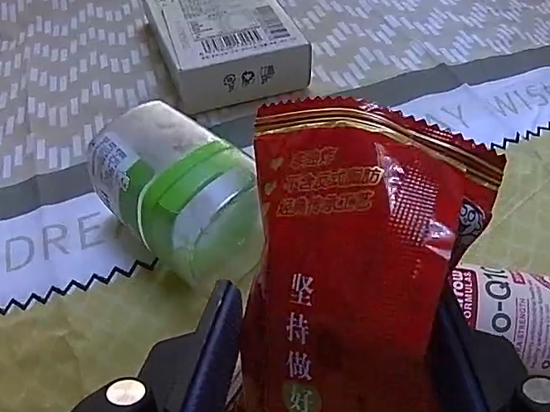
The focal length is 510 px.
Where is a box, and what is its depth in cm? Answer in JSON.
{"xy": [226, 36], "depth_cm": 26.8}
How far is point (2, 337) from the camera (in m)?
0.170
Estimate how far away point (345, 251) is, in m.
0.106
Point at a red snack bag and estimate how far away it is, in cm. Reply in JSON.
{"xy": [363, 322], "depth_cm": 10.1}
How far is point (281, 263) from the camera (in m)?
0.111
